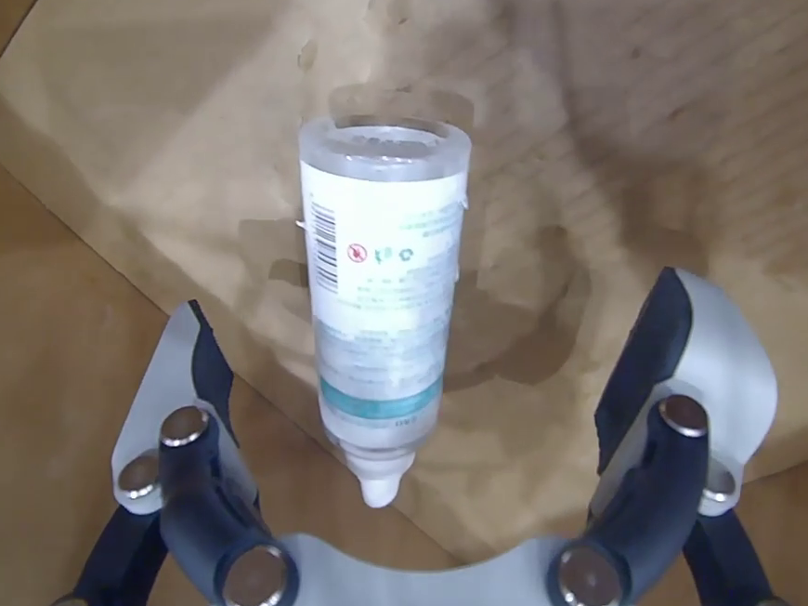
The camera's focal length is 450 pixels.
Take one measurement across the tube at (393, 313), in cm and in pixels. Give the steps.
Real size ≈ 3.6 cm
Opposite edges: (312, 311), (451, 316)
Size in the image = √((451 − 312)² + (316 − 311)²) = 139 px
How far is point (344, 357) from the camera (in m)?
0.119
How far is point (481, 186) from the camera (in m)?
0.130
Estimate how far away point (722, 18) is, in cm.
10.3
